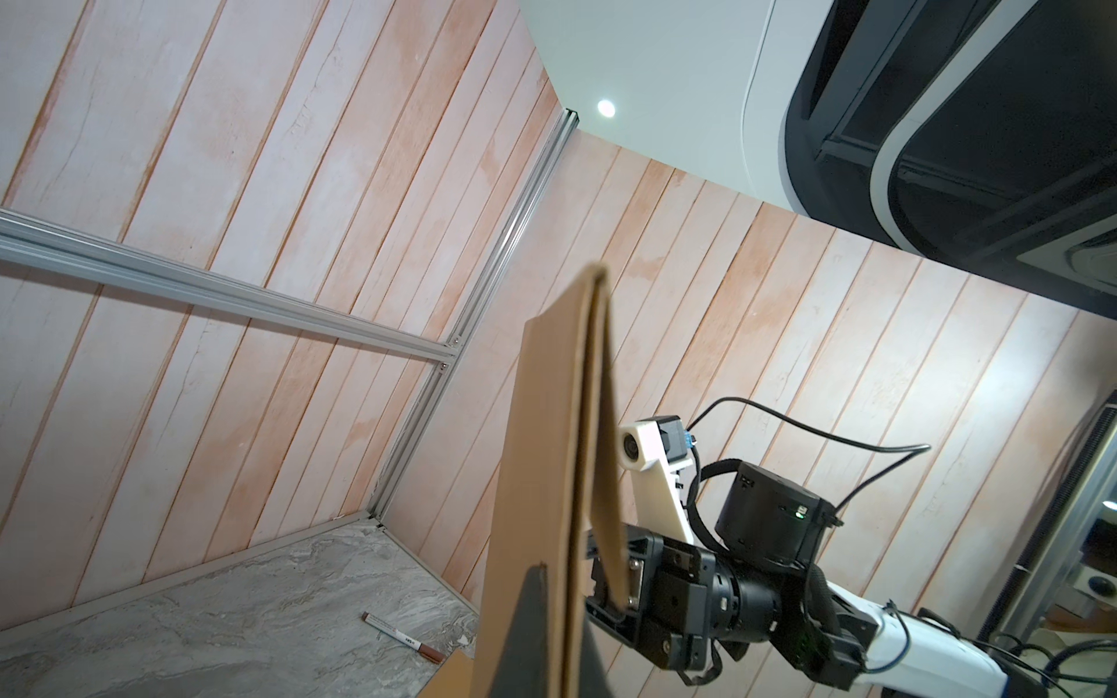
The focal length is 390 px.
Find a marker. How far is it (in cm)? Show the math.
Position in the image: (432, 655)
Edge pixels: (362, 613), (442, 661)
Apparent size = sqrt((442 - 362)**2 + (661 - 613)**2) = 93 px
True size ~ 14.0 cm
Distance from the camera = focal length * true size / apparent size = 390 * 14.0 / 93 = 58.7 cm
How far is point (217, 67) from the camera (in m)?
0.376
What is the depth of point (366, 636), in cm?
57.5
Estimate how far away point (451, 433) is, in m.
0.872
